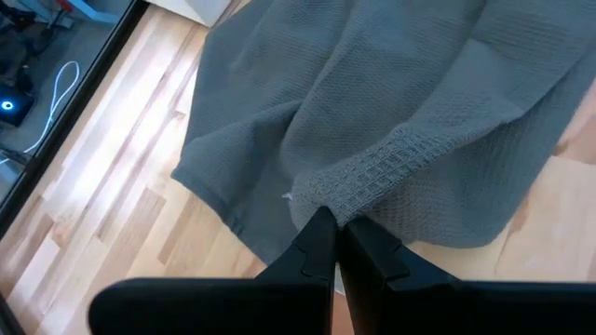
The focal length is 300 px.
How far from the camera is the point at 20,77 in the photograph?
2407 mm

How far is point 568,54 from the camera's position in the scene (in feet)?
0.72

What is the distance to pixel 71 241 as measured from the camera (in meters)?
0.39

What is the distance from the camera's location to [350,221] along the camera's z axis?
3.58 inches

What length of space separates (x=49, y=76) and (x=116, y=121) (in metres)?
2.60

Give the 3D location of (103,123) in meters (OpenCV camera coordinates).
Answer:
(-0.293, -0.070, 0.445)

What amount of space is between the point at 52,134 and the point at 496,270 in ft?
1.97

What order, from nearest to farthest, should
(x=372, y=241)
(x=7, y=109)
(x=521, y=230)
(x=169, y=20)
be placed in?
(x=372, y=241) → (x=521, y=230) → (x=169, y=20) → (x=7, y=109)

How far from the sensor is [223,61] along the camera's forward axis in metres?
0.35

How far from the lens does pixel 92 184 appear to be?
40.6cm

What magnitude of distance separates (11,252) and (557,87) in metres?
0.66

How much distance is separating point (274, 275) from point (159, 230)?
1.029 feet

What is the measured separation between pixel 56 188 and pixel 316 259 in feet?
1.70

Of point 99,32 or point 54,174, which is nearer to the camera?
point 54,174

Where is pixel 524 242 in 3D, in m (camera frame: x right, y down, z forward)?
(0.152, 0.049, 0.202)

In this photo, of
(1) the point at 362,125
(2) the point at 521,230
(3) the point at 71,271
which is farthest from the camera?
(3) the point at 71,271

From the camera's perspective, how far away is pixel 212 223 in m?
0.31

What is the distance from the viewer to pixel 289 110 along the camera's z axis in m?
0.28

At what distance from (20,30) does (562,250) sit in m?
3.76

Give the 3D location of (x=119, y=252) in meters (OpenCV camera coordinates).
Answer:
(-0.208, 0.095, 0.344)

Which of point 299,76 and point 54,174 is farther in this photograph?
point 54,174

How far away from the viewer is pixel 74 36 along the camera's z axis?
93.78 inches

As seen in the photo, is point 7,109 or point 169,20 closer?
point 169,20
